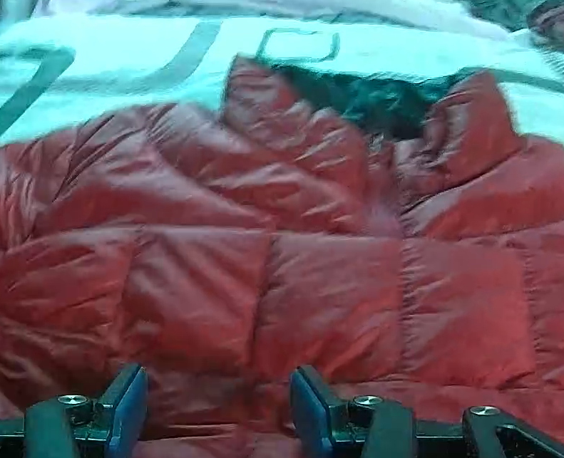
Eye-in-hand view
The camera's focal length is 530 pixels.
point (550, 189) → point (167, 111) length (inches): 8.3
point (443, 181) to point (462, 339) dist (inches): 4.0
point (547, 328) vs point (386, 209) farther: point (386, 209)
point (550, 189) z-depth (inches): 9.7
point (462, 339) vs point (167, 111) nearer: point (462, 339)
